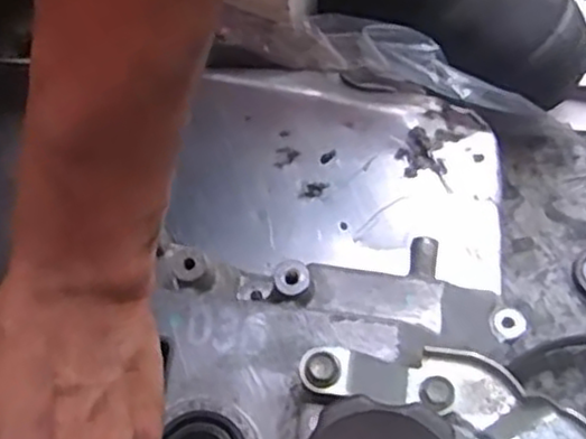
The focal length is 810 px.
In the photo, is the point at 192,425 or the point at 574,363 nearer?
the point at 192,425

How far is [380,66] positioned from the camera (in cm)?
47.0

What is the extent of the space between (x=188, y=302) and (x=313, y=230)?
4.11 inches

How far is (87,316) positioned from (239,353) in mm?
78

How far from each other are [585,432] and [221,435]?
6.05 inches

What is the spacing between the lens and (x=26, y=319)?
325 millimetres

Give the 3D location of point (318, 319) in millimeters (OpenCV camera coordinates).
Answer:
(12, 48, 380)

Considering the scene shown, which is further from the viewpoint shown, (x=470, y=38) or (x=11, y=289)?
(x=470, y=38)

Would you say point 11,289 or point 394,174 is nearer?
point 11,289

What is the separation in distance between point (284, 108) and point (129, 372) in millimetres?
203

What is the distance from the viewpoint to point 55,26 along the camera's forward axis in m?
0.29

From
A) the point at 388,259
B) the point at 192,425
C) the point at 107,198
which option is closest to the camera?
the point at 107,198

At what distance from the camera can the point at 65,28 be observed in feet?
0.95

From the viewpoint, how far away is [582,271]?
0.49 meters

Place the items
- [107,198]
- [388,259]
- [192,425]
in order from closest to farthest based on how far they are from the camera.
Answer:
[107,198] < [192,425] < [388,259]

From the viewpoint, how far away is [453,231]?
451 millimetres

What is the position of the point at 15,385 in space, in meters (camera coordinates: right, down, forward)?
(-0.110, 0.066, 0.318)

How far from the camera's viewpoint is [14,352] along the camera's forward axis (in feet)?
1.06

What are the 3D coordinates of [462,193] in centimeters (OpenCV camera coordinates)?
(9.5, -1.4, 45.8)

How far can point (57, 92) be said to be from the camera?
297 mm

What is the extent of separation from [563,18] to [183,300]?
27.5cm

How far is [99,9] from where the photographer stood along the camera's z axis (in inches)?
11.07

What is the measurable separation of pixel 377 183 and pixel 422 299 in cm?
9.2
